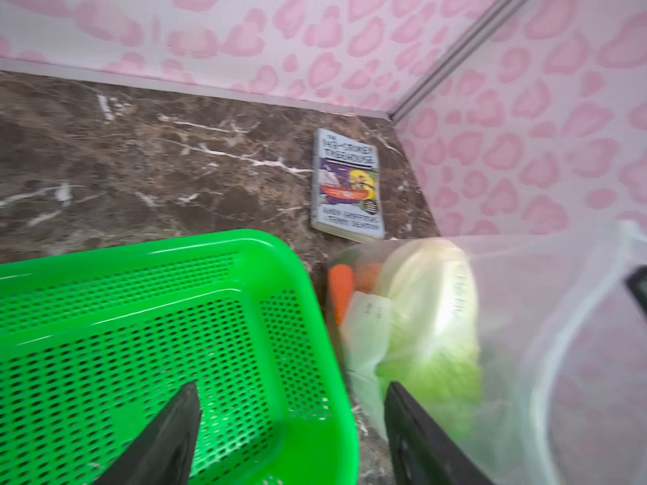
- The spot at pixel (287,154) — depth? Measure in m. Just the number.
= 0.484
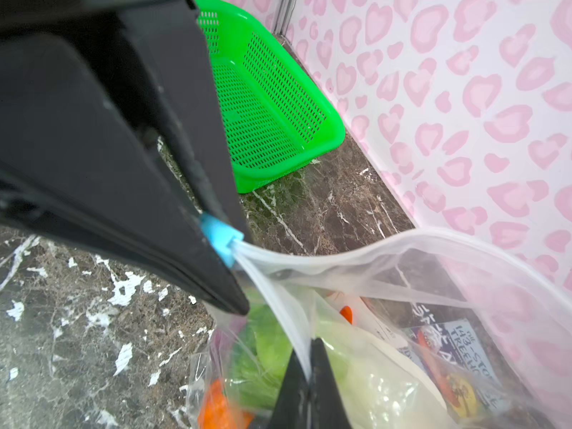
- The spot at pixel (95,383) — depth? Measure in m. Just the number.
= 0.257
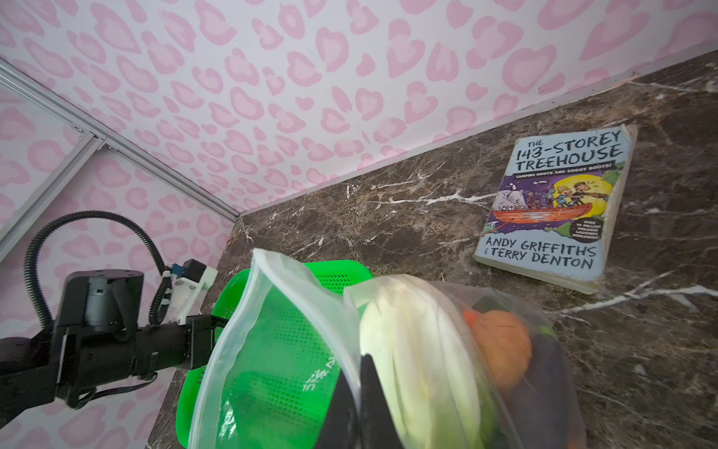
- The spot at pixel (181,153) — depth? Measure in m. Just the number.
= 0.696
